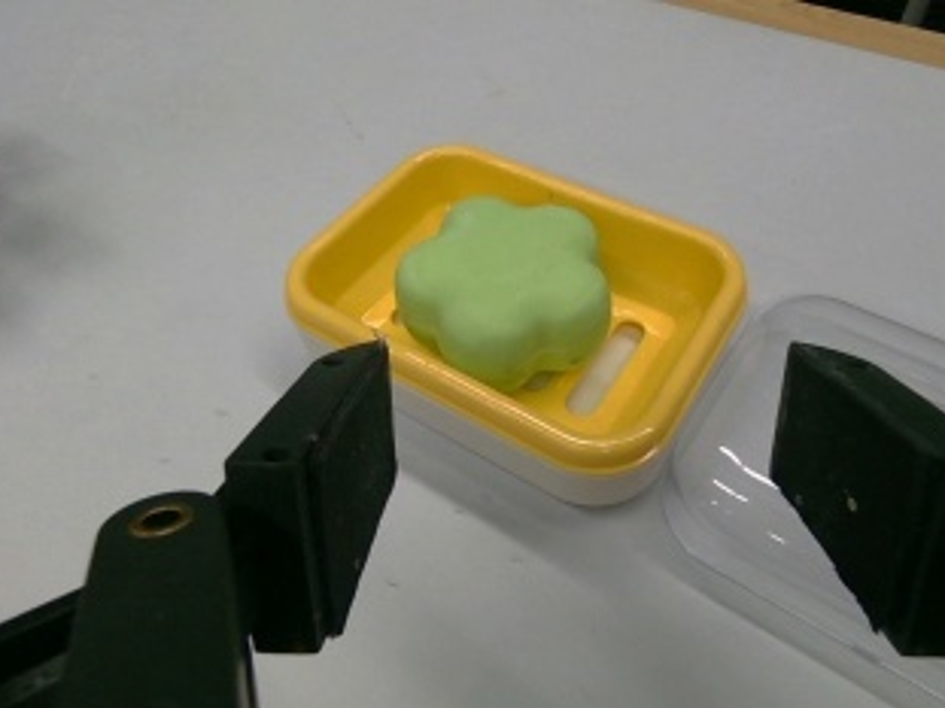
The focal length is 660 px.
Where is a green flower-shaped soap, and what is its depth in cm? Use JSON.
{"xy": [502, 287], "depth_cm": 18.6}
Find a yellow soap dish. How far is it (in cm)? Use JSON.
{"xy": [353, 259], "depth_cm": 22.6}
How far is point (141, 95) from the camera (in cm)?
34.2
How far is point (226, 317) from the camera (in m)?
0.25
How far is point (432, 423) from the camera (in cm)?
19.8
